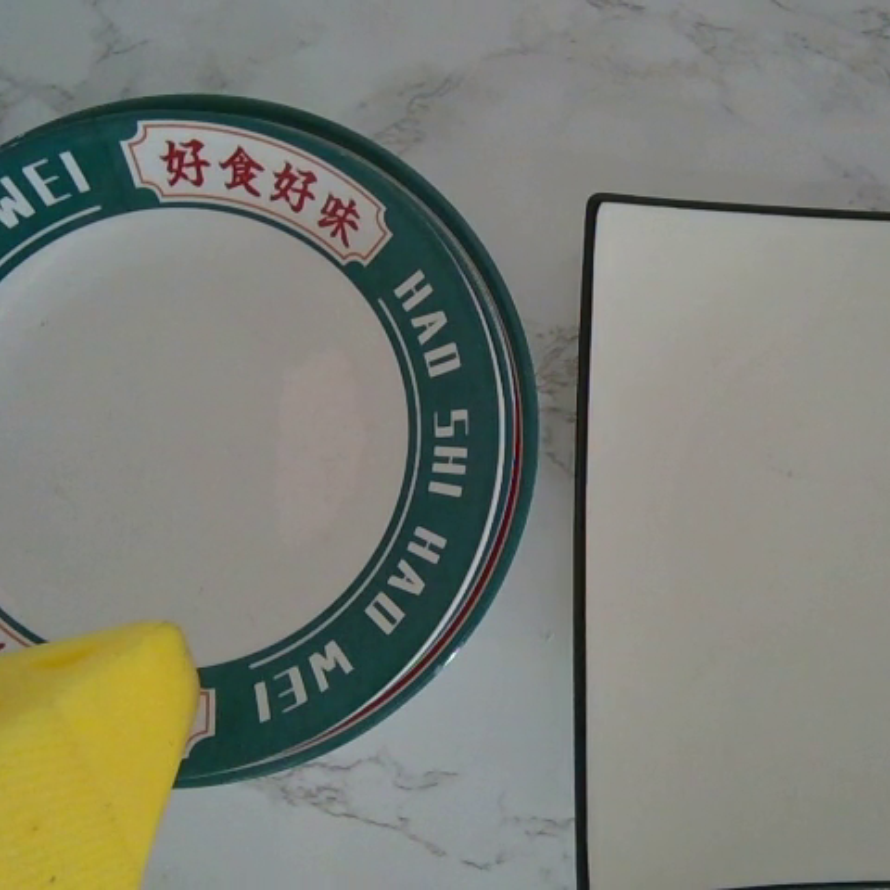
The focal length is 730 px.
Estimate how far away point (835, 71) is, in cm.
25.7
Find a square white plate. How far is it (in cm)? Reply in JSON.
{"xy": [855, 540], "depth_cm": 24.3}
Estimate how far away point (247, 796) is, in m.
0.225
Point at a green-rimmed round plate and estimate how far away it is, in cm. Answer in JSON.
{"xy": [241, 427], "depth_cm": 21.0}
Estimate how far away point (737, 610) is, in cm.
23.9
